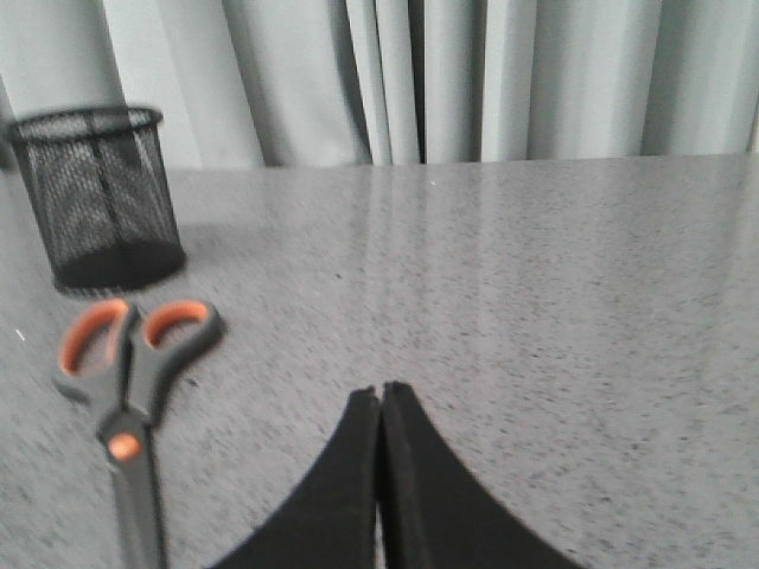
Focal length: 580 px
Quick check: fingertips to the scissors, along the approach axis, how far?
12.3 centimetres
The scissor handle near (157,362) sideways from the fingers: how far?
left 10.4 centimetres
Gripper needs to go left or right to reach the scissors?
left
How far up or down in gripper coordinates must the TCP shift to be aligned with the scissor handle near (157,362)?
down 6.3 centimetres
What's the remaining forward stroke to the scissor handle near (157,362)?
14.2 centimetres
